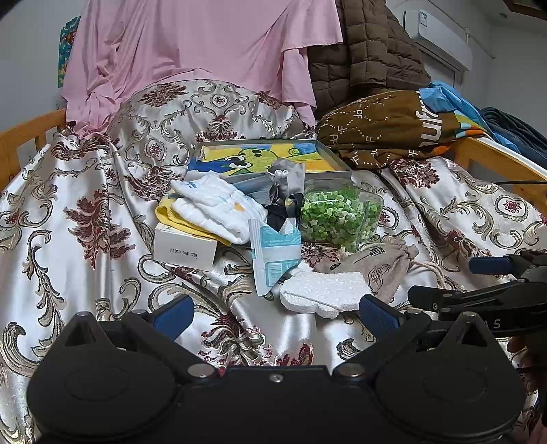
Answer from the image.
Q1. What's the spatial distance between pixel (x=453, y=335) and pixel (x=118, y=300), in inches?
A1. 10.2 inches

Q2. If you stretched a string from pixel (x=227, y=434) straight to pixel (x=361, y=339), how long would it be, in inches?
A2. 8.5 inches

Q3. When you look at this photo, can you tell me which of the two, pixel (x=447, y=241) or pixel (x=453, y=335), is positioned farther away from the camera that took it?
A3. pixel (x=447, y=241)

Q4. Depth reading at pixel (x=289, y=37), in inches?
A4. 29.5 inches

